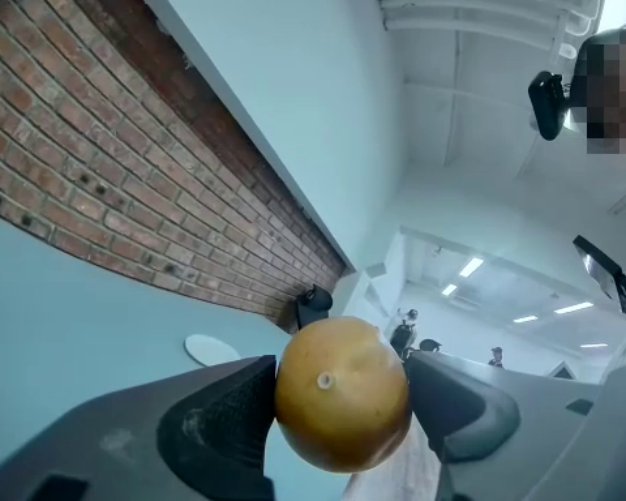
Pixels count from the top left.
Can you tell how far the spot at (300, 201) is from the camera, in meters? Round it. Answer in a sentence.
The spot at (300, 201) is at a depth of 1.08 metres.
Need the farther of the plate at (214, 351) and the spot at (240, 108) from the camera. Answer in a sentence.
Comparing how far the plate at (214, 351) and the spot at (240, 108) are from the camera, the farther is the spot at (240, 108).
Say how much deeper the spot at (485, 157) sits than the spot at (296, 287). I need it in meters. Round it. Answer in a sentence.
The depth of the spot at (485, 157) exceeds that of the spot at (296, 287) by 0.31 metres.
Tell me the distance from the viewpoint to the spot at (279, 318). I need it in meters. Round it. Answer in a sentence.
Measured from the camera, the spot at (279, 318) is 1.36 metres away.
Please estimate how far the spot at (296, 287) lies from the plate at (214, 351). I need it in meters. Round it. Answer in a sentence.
The spot at (296, 287) and the plate at (214, 351) are 0.97 metres apart.
